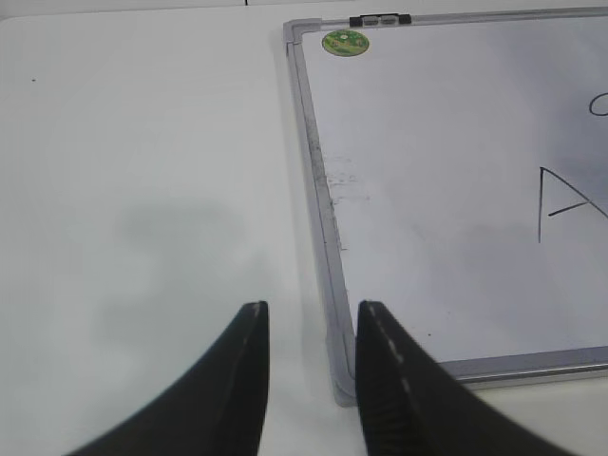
1. What's the camera's distance to the spot at column 188, row 307? [mm] No need to be exact.
Estimated at 343 millimeters.
2. What is the distance between the camera and the spot at column 261, row 236? [mm] No need to be exact.
I'd say 382 millimeters.
3. Tell me which of the spot at column 458, row 153 and the spot at column 24, row 67 is more distant from the lens.
The farther one is the spot at column 24, row 67.
4. Does the spot at column 535, row 59 appear closer to the camera than the spot at column 253, row 398 in this picture?
No
5. What's the range from the camera to the spot at column 370, row 23? [mm] No need to be exact.
Looks like 569 millimeters.
6. Now find how far the spot at column 188, row 307 is from the spot at column 370, row 23. [mm] No need to be exact.
Roughly 410 millimeters in a straight line.
